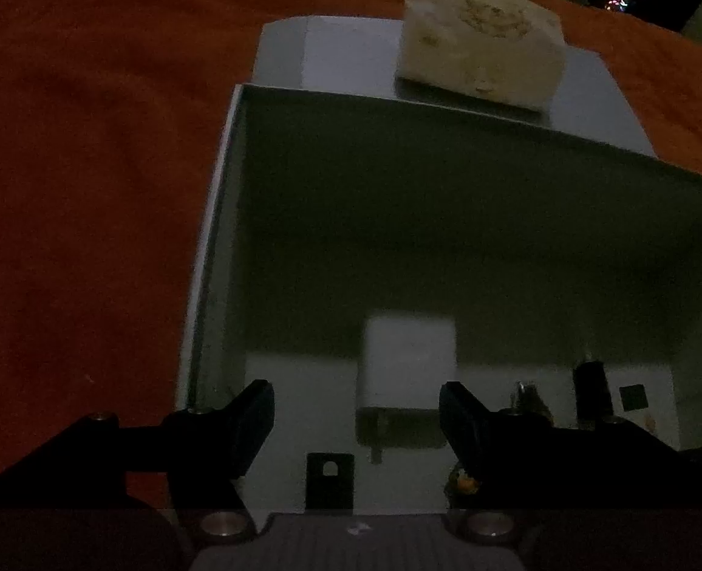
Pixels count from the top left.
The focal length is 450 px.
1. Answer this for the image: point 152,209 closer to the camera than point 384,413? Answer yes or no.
No
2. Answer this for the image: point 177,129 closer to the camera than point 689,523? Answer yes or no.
No
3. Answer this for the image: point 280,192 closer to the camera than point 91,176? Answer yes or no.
Yes
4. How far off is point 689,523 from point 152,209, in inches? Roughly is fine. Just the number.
13
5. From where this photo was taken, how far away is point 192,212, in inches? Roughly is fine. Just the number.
12
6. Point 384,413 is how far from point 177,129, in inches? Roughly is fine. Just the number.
11
